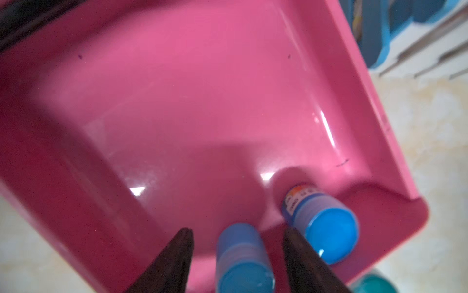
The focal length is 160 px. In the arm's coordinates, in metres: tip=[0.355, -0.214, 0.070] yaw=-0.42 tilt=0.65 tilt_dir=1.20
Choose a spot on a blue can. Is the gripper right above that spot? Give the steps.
Blue can: pixel (244, 272)
Going straight down, the gripper lands at: (237, 230)
Error right in the picture ≈ 0.005 m
Error up in the picture ≈ -0.013 m
Picture right, in the arm's axes = (cos(yaw), sin(yaw)) = (cos(-0.42), sin(-0.42)) = (0.913, -0.408)
Picture up, in the arm's axes = (-sin(yaw), cos(yaw)) = (0.408, 0.913)
Move = error right × picture right + error up × picture up = 0.005 × (0.913, -0.408) + (-0.013) × (0.408, 0.913) = (-0.001, -0.014) m
New position = tip + move = (0.355, -0.214) + (-0.001, -0.014) = (0.354, -0.228) m
Length of the move = √((-0.001)² + (-0.014)²) = 0.014 m
Lined up (within 0.02 m)? 0.014 < 0.02, so yes
